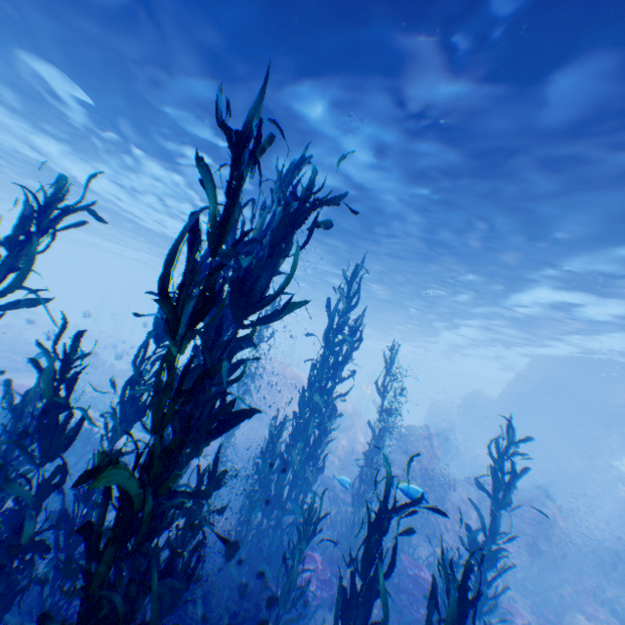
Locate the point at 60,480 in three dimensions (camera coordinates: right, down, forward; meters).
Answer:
(-2.99, 1.99, 3.70)

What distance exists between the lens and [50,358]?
11.5 ft

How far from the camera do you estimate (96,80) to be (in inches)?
407

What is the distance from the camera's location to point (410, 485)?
6051 mm

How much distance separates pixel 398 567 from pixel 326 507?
4082 millimetres

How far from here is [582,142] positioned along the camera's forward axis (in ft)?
23.8

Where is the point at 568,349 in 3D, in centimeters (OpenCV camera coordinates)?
(1946, 278, 2372)

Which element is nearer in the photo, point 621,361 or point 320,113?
point 320,113

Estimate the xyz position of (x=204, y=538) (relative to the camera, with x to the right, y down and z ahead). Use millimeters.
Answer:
(-1397, 2928, 4047)

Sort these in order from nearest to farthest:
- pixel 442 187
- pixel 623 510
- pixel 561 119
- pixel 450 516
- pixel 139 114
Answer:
pixel 561 119 < pixel 442 187 < pixel 139 114 < pixel 450 516 < pixel 623 510

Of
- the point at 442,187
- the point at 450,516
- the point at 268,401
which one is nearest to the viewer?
the point at 442,187

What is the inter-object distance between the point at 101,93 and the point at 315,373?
12.2m

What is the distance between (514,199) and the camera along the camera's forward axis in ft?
32.1

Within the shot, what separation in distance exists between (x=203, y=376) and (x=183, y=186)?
54.2ft

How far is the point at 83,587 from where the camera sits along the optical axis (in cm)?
228

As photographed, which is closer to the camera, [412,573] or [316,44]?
[316,44]

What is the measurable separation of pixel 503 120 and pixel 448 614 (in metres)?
9.16

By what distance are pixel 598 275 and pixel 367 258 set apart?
10179mm

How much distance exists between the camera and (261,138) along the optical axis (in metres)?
10.6

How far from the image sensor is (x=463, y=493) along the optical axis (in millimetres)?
13703

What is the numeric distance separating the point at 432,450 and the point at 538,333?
13.4 m

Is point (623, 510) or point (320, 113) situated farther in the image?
point (623, 510)

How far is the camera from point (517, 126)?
290 inches
